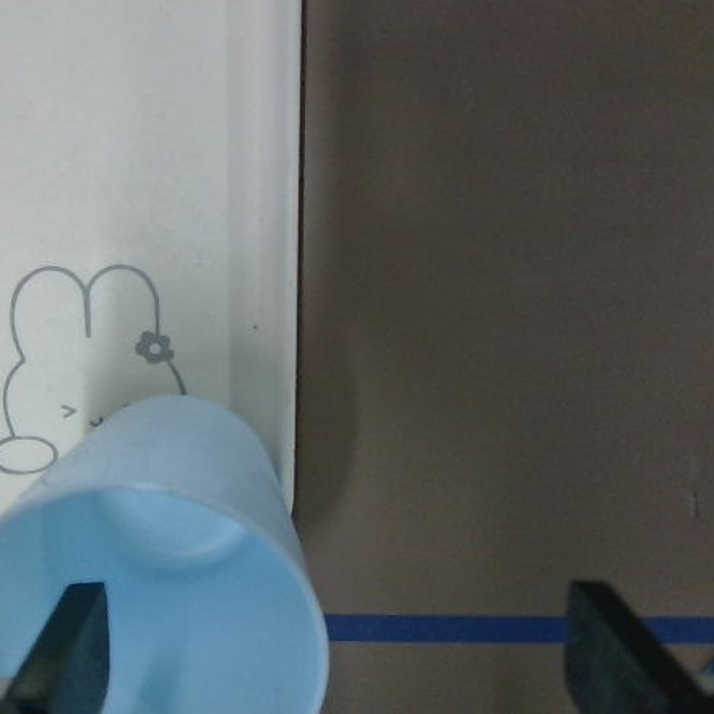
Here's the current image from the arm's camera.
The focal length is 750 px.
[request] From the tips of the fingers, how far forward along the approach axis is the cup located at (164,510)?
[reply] Close to 69 mm.
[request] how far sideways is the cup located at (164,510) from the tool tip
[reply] Roughly 50 mm to the left.
